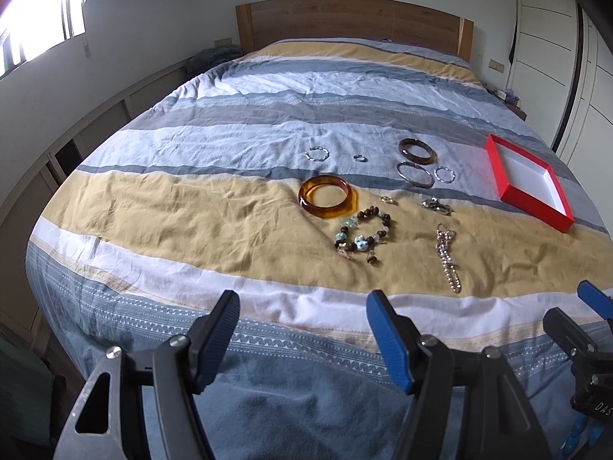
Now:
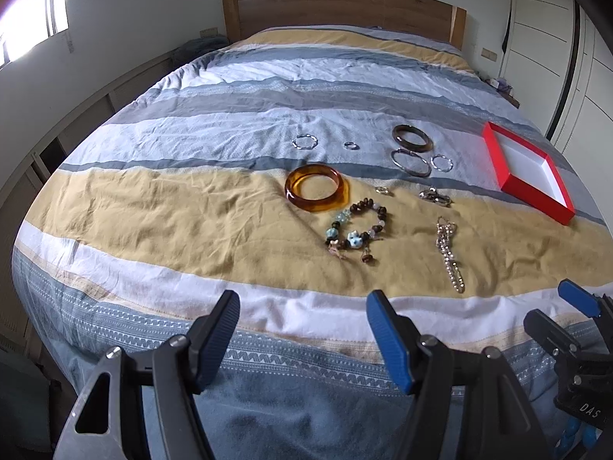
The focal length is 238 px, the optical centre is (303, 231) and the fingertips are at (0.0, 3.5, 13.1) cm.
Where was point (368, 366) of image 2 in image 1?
[370, 355]
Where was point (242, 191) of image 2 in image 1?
[259, 198]
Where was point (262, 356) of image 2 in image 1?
[276, 341]
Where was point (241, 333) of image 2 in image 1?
[257, 322]
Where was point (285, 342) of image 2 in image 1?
[296, 330]
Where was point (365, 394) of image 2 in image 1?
[366, 380]
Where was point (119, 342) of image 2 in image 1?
[139, 330]
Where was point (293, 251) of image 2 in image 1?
[306, 252]
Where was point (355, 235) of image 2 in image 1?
[362, 239]
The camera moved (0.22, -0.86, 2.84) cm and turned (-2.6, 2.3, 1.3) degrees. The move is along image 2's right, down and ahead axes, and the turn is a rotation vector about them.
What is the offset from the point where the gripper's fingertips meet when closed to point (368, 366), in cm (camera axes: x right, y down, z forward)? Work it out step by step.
Match in image 1: (370, 355)
Lens distortion: too large to triangulate
Estimated depth ≈ 16.1 cm
Right of the camera ≈ 5.2 cm
Down from the camera ≈ 10.7 cm
Offset = (right, down, depth) − fingertips = (5.2, 10.7, 16.1) − (0.0, 3.5, 13.1) = (5.2, 7.2, 3.0) cm
Between the fingers? no
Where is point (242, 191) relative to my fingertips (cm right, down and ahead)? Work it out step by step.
Match in image 1: (259, 198)
Lens distortion: small
Without the rotation = (259, 198) rotated by (2.6, -2.3, -1.3) degrees = (248, 188)
Parallax in x = 248 − 242 = 6 px, too small to triangulate
Estimated depth ≈ 29.8 cm
Right of the camera ≈ -7.9 cm
Down from the camera ≈ -5.1 cm
Offset = (right, down, depth) − fingertips = (-7.9, -5.1, 29.8) − (0.0, 3.5, 13.1) = (-7.9, -8.6, 16.7) cm
Between the fingers? no
